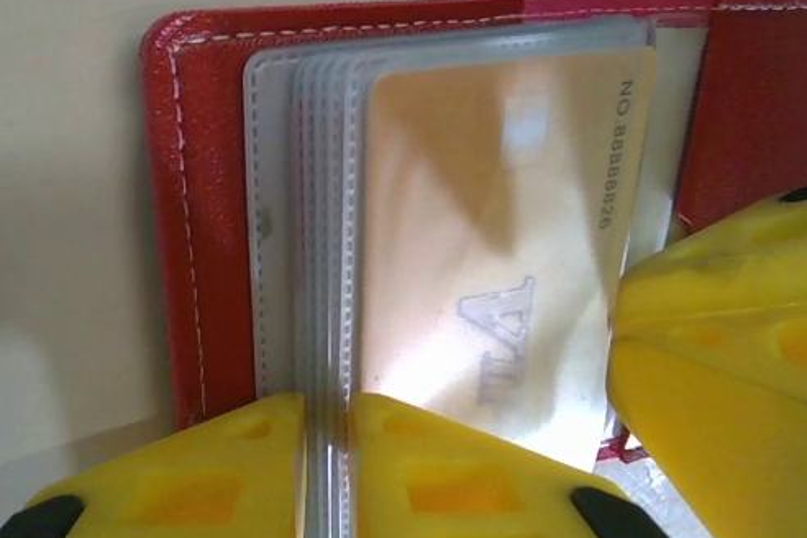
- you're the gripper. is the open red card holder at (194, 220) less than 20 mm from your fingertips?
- No.
